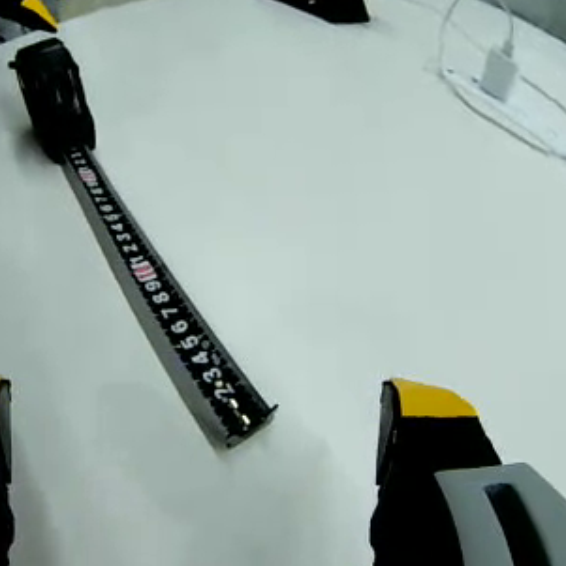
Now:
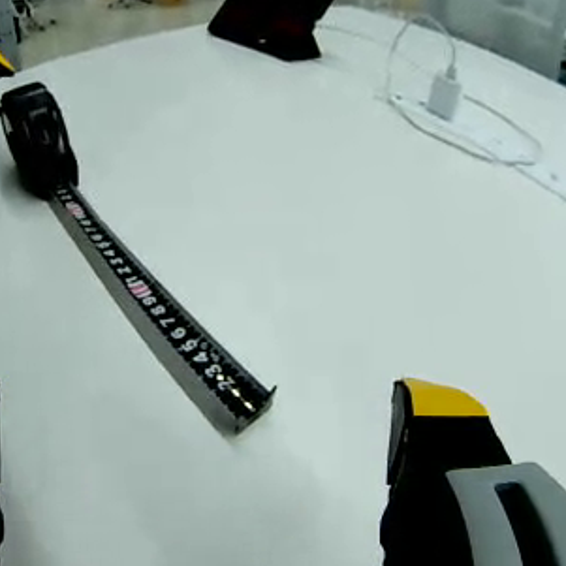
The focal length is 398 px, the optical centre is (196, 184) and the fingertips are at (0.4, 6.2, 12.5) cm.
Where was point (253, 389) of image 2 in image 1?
[252, 401]
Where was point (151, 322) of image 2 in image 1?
[151, 312]
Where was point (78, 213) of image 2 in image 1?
[89, 180]
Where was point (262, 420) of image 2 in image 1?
[257, 436]
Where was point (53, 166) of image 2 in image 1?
[68, 127]
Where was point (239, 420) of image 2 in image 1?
[232, 437]
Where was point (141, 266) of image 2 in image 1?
[149, 244]
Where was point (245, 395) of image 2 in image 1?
[243, 408]
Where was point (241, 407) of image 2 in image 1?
[237, 421]
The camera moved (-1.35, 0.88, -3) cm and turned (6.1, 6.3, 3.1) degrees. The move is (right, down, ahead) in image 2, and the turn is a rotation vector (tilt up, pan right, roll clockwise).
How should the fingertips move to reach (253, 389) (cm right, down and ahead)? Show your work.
Match in image 1: (252, 401)
Lens distortion: large, but it mostly cancels out here
Corrected for the turn = (252, 401) rotated by (-6.1, -6.3, -3.1) degrees = (224, 454)
Disparity in y = 454 − 389 = 65 px
Pixels from centre = 454 − 184 = 270 px
Depth = (focal length × move down − pixels from centre × move ahead) ÷ disparity = (398 × 0.88 − 270 × (-3)) ÷ 65 = (350.24 − (-810)) ÷ 65 = 1160.24 ÷ 65 = 17.8 cm
Right of the camera ≈ 2.8 cm
Down from the camera ≈ 10.2 cm
From the fingertips = (right, down, depth) − fingertips = (2.8, 10.2, 17.8) − (0.4, 6.2, 12.5) = (2.4, 4.0, 5.3) cm
Would closing now pinch that exact spot? no
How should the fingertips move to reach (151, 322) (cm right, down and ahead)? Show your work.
Match in image 1: (151, 312)
Lens distortion: small
Corrected for the turn = (151, 312) rotated by (-6.1, -6.3, -3.1) degrees = (112, 367)
Disparity in y = 367 − 322 = 45 px
Pixels from centre = 367 − 184 = 183 px
Depth = (focal length × move down − pixels from centre × move ahead) ÷ disparity = (398 × 0.88 − 183 × (-3)) ÷ 45 = (350.24 − (-549)) ÷ 45 = 899.24 ÷ 45 = 20.0 cm
Right of the camera ≈ -2.4 cm
Down from the camera ≈ 7.3 cm
From the fingertips = (right, down, depth) − fingertips = (-2.4, 7.3, 20.0) − (0.4, 6.2, 12.5) = (-2.8, 1.1, 7.5) cm
Would closing now pinch that exact spot? no
